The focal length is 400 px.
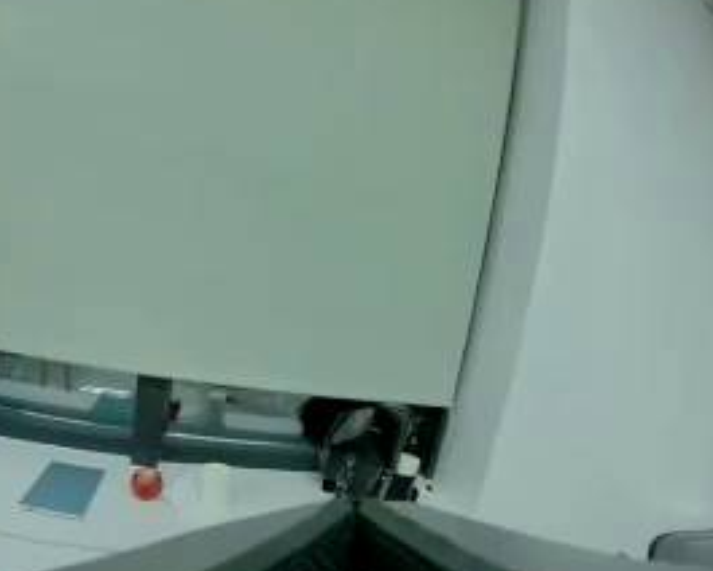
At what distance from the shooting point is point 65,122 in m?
0.838

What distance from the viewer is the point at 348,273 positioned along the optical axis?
1.101 metres

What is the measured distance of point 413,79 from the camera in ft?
3.650

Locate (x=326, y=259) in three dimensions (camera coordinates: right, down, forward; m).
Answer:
(-0.079, -0.069, 1.079)

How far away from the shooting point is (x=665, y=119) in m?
1.223

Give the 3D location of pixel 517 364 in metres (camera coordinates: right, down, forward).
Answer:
(0.445, 0.217, 1.062)

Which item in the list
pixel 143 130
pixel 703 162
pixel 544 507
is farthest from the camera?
pixel 703 162

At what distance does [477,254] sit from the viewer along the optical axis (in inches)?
48.38

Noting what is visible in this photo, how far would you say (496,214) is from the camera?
1.242 meters

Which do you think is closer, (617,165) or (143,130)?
(143,130)

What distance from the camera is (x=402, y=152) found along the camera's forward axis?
1121 millimetres

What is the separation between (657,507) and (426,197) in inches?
66.24

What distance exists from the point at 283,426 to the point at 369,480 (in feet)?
1.670

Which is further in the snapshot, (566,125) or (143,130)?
(566,125)

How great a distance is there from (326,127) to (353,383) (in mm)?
710

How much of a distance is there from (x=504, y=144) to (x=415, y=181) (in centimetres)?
36.5

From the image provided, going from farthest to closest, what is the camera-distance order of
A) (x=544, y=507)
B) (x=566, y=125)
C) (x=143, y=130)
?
(x=544, y=507) > (x=566, y=125) > (x=143, y=130)

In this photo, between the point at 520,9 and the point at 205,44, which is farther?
the point at 520,9

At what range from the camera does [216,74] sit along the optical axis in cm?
94.4

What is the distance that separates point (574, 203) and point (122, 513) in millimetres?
1435

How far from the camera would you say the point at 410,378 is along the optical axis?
119.1cm

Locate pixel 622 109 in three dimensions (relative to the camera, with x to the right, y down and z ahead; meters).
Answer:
(0.865, -0.582, 1.138)

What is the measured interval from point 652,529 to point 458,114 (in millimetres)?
1955
